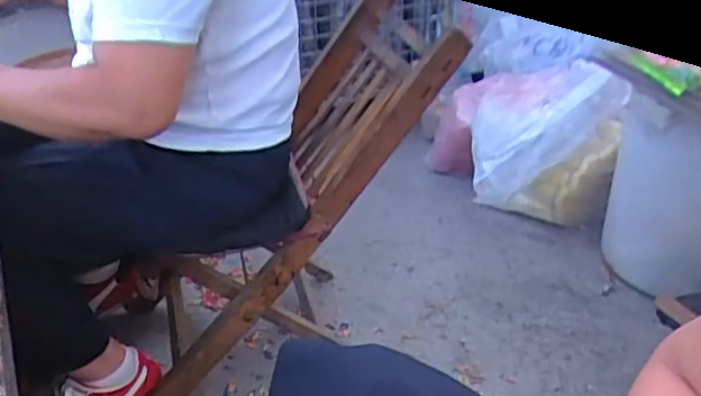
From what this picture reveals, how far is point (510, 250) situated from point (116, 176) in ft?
3.114

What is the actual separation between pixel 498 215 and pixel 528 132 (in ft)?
0.743

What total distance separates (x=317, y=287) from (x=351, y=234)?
7.65 inches

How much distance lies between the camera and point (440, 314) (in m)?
1.314

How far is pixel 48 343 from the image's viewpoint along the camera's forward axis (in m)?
0.972

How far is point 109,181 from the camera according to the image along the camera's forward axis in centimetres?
84.6

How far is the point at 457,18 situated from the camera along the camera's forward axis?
1931 mm

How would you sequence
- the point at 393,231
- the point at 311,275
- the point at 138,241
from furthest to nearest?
1. the point at 393,231
2. the point at 311,275
3. the point at 138,241

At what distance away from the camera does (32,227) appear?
2.865 ft

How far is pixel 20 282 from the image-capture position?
90.7 centimetres

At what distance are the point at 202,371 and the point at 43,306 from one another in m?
0.272

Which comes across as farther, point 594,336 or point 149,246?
point 594,336

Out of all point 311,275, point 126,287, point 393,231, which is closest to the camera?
point 126,287

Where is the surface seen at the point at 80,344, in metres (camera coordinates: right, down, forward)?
(-0.412, 0.224, 0.993)

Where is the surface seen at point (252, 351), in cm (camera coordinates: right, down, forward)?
(-18.5, 28.9, 122.8)

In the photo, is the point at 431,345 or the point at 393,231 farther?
the point at 393,231

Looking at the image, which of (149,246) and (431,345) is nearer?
(149,246)

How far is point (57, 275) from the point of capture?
916mm

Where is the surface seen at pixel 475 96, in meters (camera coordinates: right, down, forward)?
(0.316, -0.256, 1.641)

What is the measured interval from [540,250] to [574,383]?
1.243 feet

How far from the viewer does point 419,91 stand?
911 millimetres

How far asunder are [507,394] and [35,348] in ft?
2.576

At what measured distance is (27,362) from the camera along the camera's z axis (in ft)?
3.204
